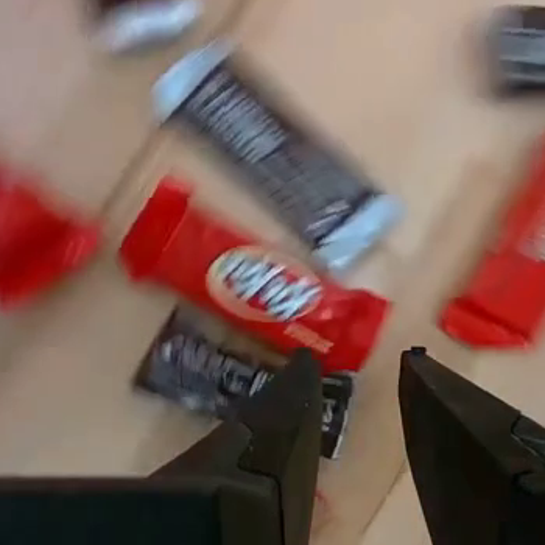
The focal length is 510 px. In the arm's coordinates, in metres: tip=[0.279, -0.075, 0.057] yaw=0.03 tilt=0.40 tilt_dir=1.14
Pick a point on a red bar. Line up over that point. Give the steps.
Red bar: pixel (253, 287)
Going straight down, the gripper lands at: (313, 341)
Error right in the image ≈ -0.020 m
Error up in the image ≈ 0.018 m
Image right, in the arm's axes = (cos(yaw), sin(yaw)) = (cos(0.03), sin(0.03)) = (1.000, 0.030)
Image up, in the arm's axes = (-sin(yaw), cos(yaw)) = (-0.030, 1.000)
Move = error right × image right + error up × image up = -0.020 × (1.000, 0.030) + 0.018 × (-0.030, 1.000) = (-0.021, 0.017) m
New position = tip + move = (0.279, -0.075) + (-0.021, 0.017) = (0.258, -0.058) m
Length of the move = √((-0.021)² + 0.017²) = 0.027 m
Lined up before the move (within 0.02 m)? 0.027 ≥ 0.02, so no
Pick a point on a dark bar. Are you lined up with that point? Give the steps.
Dark bar: pixel (221, 372)
Going straight down, the gripper lands at: (313, 341)
Error right in the image ≈ -0.030 m
Error up in the image ≈ -0.011 m
Image right, in the arm's axes = (cos(yaw), sin(yaw)) = (cos(0.03), sin(0.03)) = (1.000, 0.030)
Image up, in the arm's axes = (-sin(yaw), cos(yaw)) = (-0.030, 1.000)
Move = error right × image right + error up × image up = -0.030 × (1.000, 0.030) + (-0.011) × (-0.030, 1.000) = (-0.030, -0.012) m
New position = tip + move = (0.279, -0.075) + (-0.030, -0.012) = (0.249, -0.087) m
Length of the move = √((-0.030)² + (-0.012)²) = 0.032 m
Lined up (within 0.02 m)? 0.032 ≥ 0.02, so no
